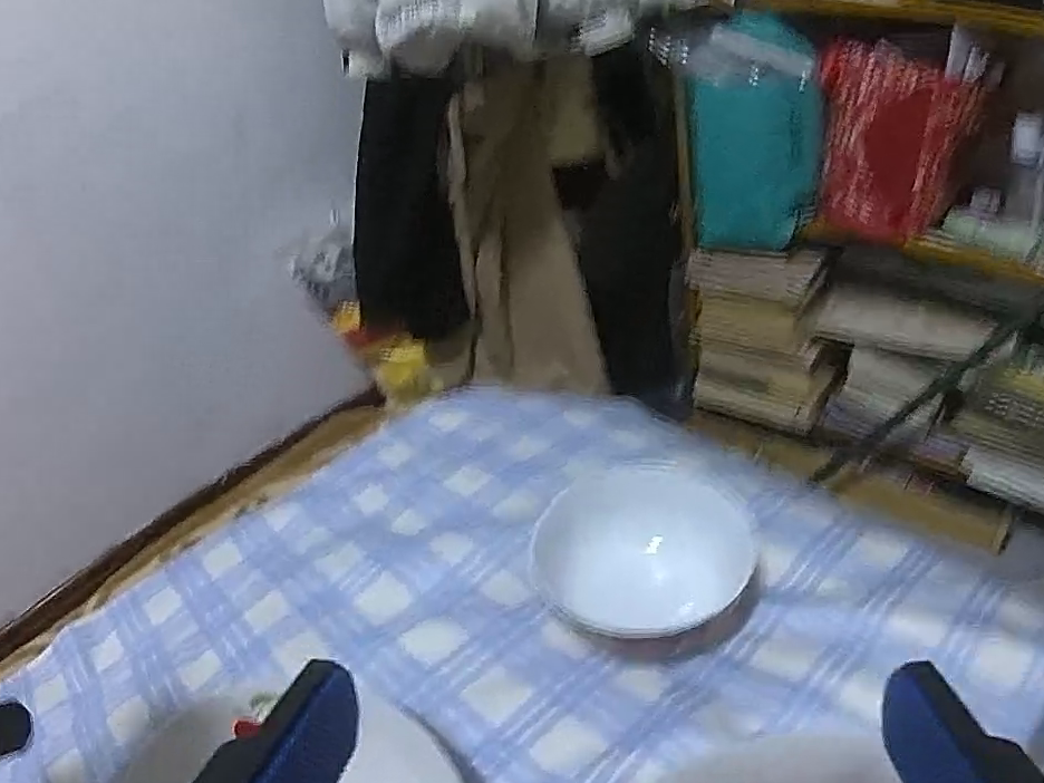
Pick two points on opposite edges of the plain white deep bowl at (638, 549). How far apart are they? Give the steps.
Physical size ≈ 11.4 cm
Edge pixels: (531, 551), (756, 551)
Size in pixels = 756 - 531 = 225 px
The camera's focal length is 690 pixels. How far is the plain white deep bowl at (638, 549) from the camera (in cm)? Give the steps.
Depth = focal length · physical size / size in pixels = 690 · 11.4 / 225 = 35.0 cm
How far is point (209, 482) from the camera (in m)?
1.124
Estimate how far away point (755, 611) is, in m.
0.364
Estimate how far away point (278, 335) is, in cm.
112.8
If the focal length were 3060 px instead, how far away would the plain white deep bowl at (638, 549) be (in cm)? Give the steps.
Depth = focal length · physical size / size in pixels = 3060 · 11.4 / 225 = 155.0 cm
